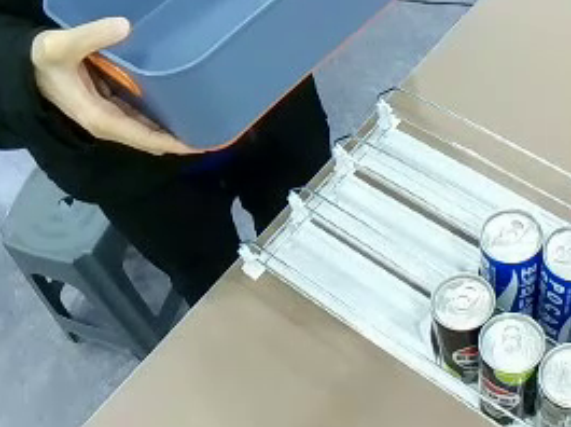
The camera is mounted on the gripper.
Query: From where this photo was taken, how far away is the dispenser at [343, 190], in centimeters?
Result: Somewhere near 82.2 centimeters.
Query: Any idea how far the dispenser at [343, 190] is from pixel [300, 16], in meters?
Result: Estimated: 0.295 meters.
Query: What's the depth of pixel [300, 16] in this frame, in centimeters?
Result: Somewhere near 55.8 centimeters.
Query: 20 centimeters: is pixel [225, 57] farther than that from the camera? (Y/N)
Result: Y
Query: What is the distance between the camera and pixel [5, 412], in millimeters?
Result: Around 1774 millimeters.
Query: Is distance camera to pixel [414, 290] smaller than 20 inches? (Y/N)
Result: N
